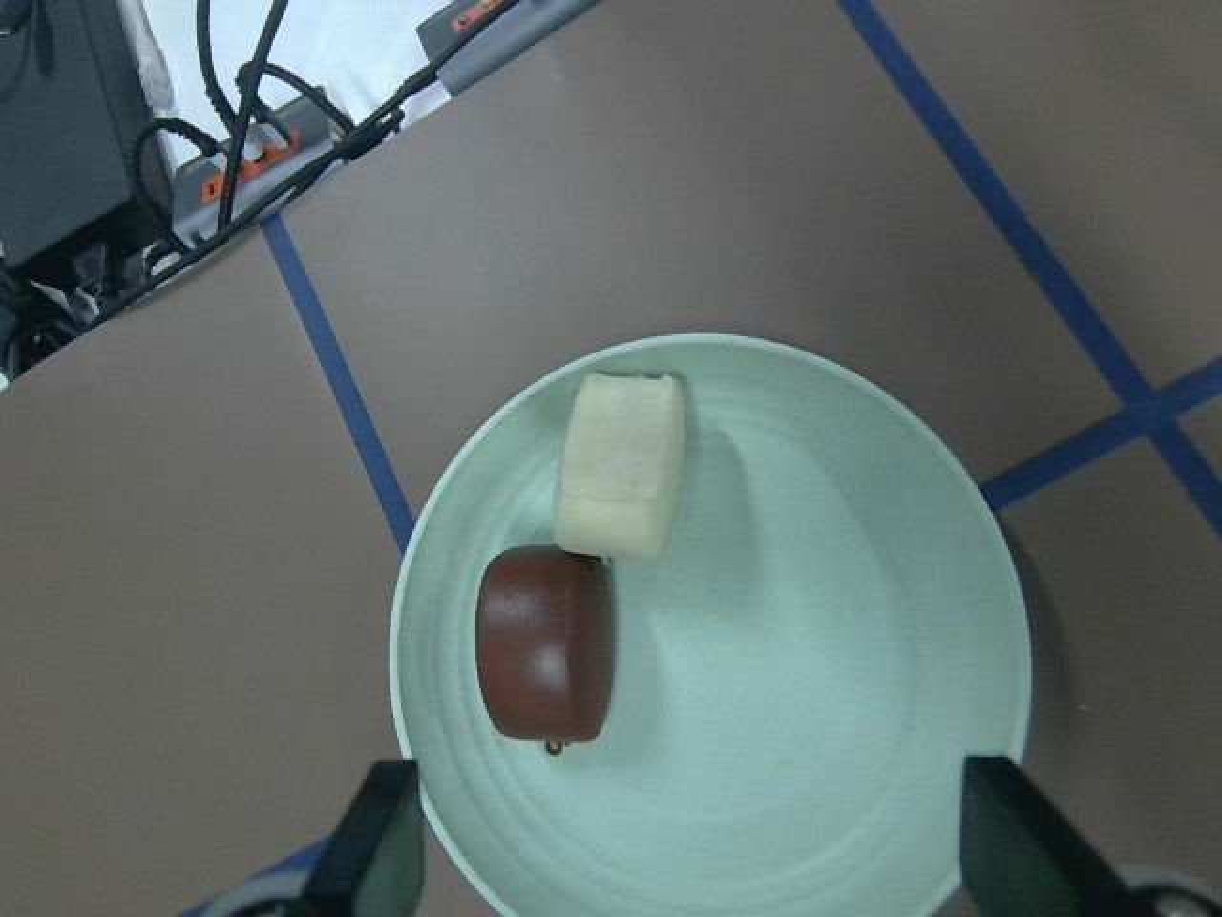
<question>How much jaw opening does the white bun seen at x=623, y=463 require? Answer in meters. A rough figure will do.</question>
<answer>0.04 m</answer>
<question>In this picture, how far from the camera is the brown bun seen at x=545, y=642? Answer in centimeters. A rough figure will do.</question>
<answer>27 cm</answer>
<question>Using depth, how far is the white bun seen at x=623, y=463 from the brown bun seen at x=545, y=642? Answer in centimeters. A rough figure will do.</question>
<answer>6 cm</answer>
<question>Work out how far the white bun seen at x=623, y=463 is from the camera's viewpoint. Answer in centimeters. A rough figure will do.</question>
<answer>27 cm</answer>
